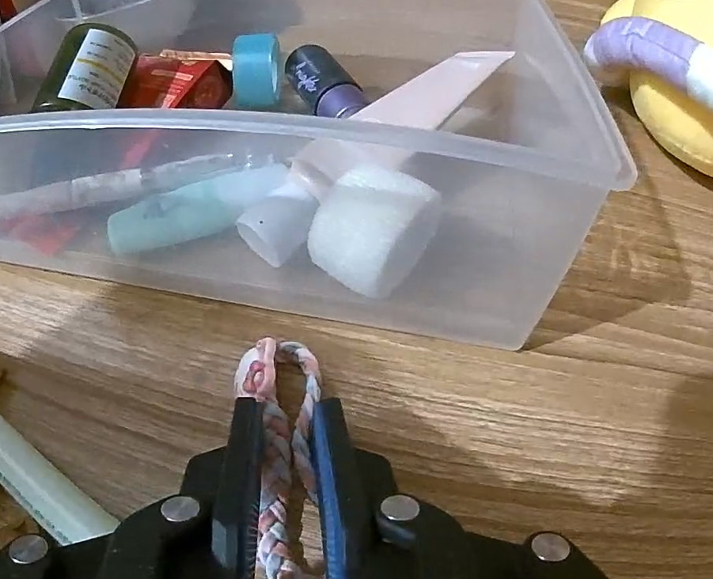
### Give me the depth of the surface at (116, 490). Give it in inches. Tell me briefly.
Looks like 4.6 in.

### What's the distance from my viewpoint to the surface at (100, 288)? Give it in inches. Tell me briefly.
The surface at (100, 288) sits about 6.5 in away.

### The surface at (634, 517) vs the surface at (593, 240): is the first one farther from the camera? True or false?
false

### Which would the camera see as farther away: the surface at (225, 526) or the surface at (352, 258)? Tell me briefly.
It's the surface at (352, 258).

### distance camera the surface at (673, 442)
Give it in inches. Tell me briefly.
Its depth is about 5.1 in.

